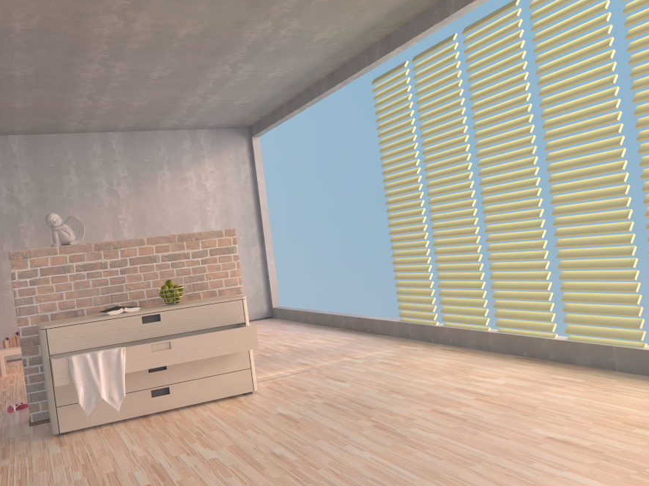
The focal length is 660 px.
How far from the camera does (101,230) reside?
302 inches

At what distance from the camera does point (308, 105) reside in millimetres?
6912

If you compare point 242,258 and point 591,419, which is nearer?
point 591,419

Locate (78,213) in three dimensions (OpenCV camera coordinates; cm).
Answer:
(-281, -33, 758)

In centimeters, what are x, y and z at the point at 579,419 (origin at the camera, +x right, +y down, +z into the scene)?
(109, 76, 277)

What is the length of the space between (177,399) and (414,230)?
234 cm

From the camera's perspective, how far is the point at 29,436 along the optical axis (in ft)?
12.1

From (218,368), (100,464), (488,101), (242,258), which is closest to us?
(100,464)

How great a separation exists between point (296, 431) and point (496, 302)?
6.31 feet

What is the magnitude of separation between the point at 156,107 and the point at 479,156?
3.74m

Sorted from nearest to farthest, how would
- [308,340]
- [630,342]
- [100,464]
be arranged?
[100,464]
[630,342]
[308,340]

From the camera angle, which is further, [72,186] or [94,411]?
[72,186]

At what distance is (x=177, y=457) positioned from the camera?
295 centimetres

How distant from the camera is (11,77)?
5.24 metres

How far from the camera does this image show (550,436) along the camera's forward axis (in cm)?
261

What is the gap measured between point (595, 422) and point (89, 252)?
3054 mm

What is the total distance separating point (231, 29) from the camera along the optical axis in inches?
186

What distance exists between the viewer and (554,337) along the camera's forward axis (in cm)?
398

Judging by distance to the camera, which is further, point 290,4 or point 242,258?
point 242,258

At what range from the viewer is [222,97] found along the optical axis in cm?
668

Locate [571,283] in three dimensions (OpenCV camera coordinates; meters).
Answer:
(1.45, 0.24, 3.81)

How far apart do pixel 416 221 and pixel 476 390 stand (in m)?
1.98

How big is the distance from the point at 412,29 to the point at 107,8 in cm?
217
